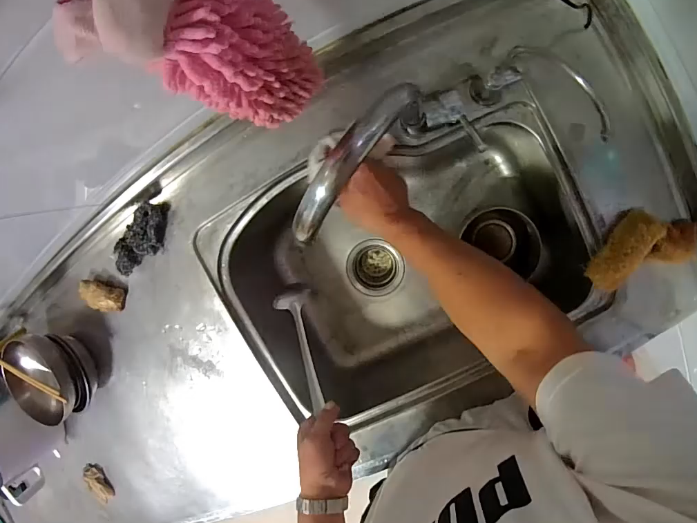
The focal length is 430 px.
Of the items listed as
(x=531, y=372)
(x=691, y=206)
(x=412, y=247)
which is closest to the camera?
(x=531, y=372)

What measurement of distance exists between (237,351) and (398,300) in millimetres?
324

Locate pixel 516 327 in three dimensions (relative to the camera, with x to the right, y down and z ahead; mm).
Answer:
(144, 56, 343)

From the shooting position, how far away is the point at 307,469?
0.45 metres

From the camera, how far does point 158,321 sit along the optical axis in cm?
66.3

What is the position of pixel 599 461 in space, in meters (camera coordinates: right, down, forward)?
(0.151, 0.121, 0.204)

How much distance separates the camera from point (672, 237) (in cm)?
48.4

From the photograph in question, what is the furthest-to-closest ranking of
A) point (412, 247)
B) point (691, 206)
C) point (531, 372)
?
1. point (691, 206)
2. point (412, 247)
3. point (531, 372)

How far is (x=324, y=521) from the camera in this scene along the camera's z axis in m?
0.43

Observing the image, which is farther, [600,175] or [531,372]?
[600,175]

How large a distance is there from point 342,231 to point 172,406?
452mm

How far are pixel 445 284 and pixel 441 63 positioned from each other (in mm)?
324

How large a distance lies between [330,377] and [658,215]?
67.0 cm

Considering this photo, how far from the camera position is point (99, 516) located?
0.83 m

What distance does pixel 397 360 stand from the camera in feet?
2.68

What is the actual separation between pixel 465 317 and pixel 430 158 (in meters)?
0.43

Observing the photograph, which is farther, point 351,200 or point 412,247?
point 351,200

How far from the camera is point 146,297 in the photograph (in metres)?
0.66

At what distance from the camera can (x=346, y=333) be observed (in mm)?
826

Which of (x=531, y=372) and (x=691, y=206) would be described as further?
(x=691, y=206)

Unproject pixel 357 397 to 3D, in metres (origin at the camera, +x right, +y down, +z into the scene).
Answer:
(0.017, 0.274, 0.831)

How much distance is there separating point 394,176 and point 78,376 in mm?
636

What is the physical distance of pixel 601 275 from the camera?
52.8 centimetres
